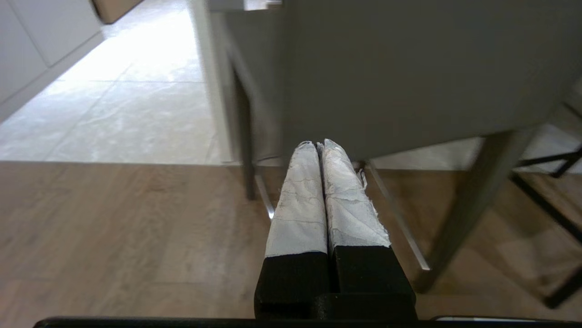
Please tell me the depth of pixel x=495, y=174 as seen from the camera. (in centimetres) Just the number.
45.0
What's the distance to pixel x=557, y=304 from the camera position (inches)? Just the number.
28.6
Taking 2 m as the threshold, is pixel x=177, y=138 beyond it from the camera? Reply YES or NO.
NO
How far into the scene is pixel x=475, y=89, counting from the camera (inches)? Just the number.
11.9
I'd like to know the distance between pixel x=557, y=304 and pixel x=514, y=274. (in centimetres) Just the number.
9.9
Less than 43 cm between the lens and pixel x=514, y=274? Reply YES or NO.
NO
